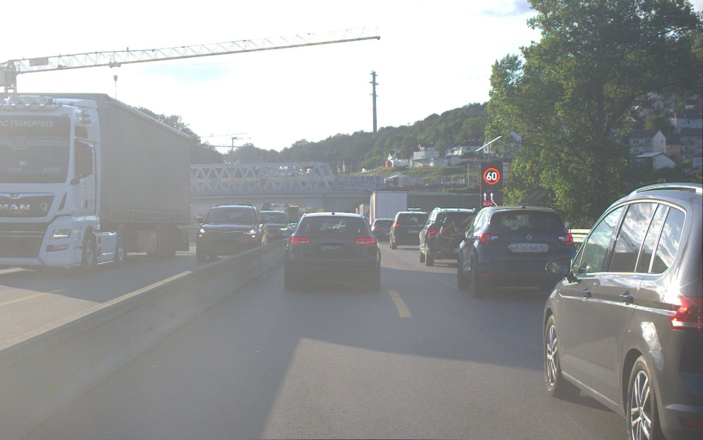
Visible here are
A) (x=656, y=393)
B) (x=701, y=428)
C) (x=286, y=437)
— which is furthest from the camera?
(x=286, y=437)

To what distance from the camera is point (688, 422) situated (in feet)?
20.4

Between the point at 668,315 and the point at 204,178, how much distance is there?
3691cm

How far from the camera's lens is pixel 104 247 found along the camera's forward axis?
1092 inches

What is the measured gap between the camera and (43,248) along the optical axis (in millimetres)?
26869

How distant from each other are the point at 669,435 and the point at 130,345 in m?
6.08

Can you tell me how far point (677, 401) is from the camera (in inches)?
247

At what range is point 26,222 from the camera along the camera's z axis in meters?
26.8

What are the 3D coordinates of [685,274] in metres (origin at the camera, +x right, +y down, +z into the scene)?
(1.71, 0.30, 6.38)

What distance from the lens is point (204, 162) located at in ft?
141

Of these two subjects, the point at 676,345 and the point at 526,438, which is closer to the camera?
the point at 676,345

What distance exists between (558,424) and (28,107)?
71.1 ft

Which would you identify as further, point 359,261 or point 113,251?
point 113,251

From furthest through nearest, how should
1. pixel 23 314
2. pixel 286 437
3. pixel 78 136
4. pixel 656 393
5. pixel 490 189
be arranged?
pixel 490 189 > pixel 78 136 > pixel 23 314 > pixel 286 437 > pixel 656 393

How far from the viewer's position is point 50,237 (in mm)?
26841

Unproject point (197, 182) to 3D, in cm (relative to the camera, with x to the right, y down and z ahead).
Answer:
(-498, -107, 4120)

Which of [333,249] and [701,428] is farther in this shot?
[333,249]

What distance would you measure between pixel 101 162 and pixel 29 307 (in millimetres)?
9077

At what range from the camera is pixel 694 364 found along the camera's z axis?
6.16 meters

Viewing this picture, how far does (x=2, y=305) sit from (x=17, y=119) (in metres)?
9.54

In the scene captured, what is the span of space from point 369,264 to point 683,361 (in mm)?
15179

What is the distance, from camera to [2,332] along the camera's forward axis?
575 inches

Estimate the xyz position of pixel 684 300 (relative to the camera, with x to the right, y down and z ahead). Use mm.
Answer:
(1727, 432, 6454)
